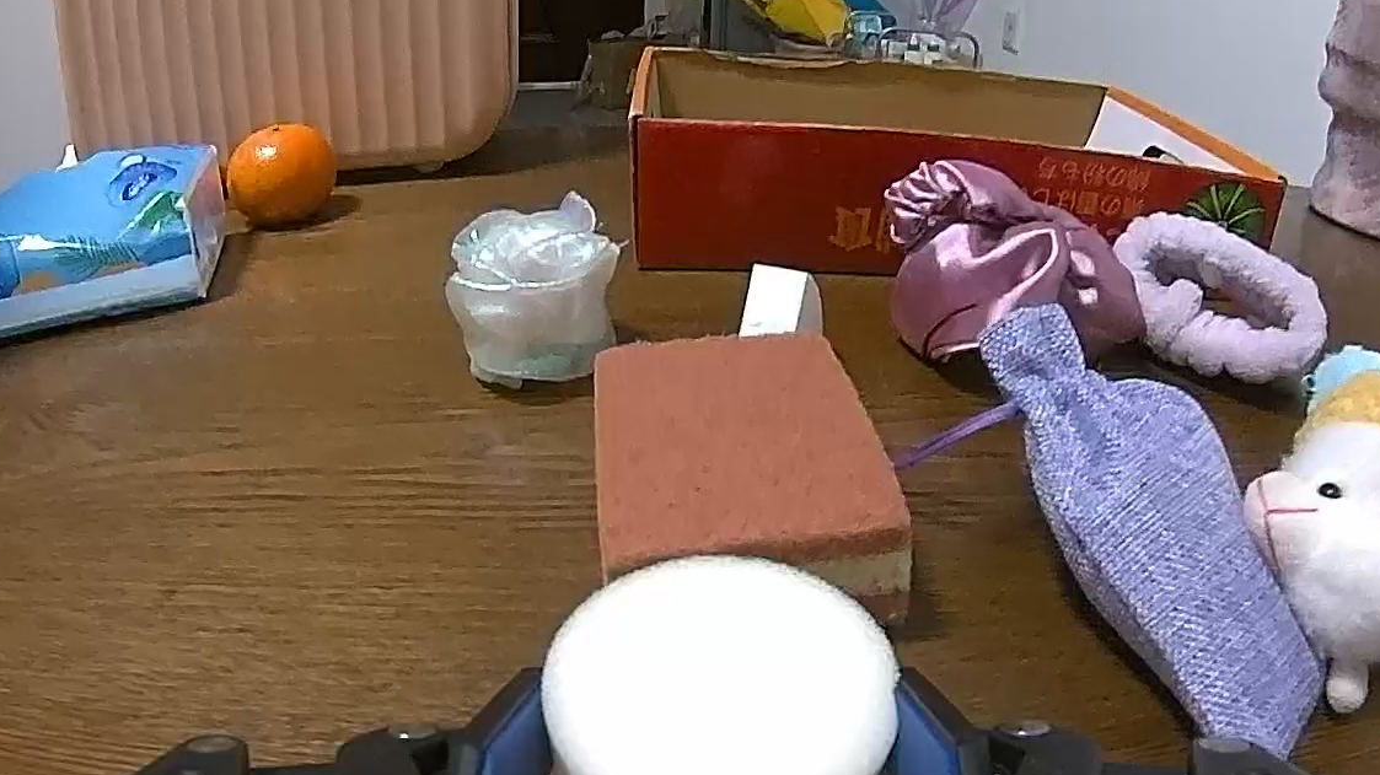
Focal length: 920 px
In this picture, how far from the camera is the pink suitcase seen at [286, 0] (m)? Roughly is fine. 0.45 m
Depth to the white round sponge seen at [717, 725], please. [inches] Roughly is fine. 5 in
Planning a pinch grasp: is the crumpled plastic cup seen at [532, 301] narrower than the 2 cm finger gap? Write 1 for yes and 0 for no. 0
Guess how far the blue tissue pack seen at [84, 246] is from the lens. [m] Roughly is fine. 0.33 m
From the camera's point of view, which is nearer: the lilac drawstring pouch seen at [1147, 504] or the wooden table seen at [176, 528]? the lilac drawstring pouch
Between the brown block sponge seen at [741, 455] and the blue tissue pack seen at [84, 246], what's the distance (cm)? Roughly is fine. 32 cm
